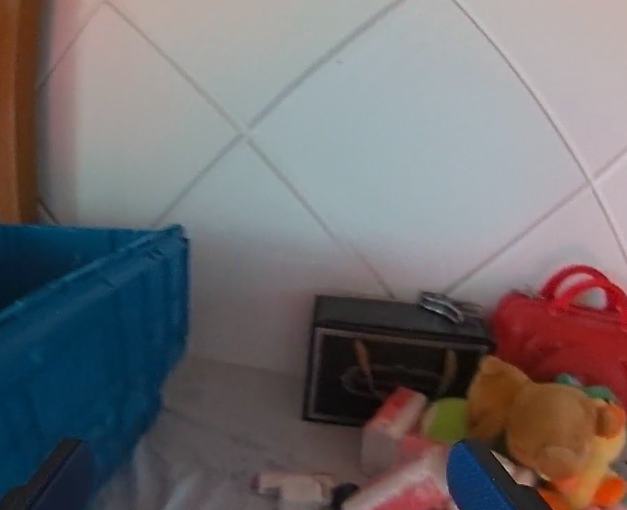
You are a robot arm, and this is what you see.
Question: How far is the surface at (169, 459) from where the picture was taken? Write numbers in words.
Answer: fifty-three centimetres

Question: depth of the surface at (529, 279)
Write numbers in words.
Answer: sixty-nine centimetres

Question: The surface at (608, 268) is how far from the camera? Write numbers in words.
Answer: sixty-six centimetres

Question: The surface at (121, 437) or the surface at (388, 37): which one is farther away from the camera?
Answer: the surface at (388, 37)

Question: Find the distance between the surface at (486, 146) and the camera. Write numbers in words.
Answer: sixty-five centimetres

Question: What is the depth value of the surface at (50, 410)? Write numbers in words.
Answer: twenty-nine centimetres

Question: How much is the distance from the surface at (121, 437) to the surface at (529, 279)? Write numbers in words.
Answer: sixty-nine centimetres

